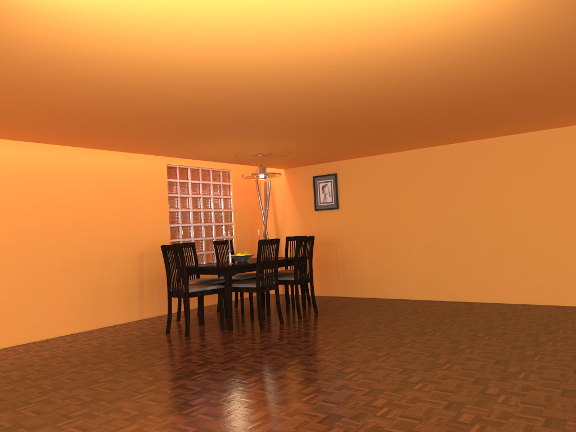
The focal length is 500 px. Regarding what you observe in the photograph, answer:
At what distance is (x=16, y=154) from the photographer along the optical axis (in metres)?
4.44

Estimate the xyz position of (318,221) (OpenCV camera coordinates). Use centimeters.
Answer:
(39, 8, 651)

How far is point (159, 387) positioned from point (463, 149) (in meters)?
4.00

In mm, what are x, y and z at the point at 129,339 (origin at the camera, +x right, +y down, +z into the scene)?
(-1380, 1072, 4333)

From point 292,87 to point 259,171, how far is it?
245cm

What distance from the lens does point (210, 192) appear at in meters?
6.32

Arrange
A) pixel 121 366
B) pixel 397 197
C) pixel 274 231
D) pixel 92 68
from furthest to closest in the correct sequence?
1. pixel 274 231
2. pixel 397 197
3. pixel 121 366
4. pixel 92 68

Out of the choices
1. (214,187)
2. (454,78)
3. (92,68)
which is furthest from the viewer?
(214,187)

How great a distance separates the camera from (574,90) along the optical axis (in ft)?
11.2

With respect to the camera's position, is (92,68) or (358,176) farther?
(358,176)

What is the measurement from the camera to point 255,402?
2.54 metres

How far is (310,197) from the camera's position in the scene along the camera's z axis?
6582 millimetres

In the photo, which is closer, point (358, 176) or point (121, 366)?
point (121, 366)

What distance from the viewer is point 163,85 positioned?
279cm

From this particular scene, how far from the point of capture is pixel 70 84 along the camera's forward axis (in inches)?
105

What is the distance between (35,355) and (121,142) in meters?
1.86

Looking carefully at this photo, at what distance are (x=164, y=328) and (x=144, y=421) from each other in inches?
97.5

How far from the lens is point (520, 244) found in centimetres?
503

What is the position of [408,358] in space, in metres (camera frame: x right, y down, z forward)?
(0.78, 0.92, 3.22)

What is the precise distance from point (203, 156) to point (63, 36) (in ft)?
10.9

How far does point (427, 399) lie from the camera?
8.02 ft

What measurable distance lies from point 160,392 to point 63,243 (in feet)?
8.23

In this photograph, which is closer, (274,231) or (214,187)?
(214,187)
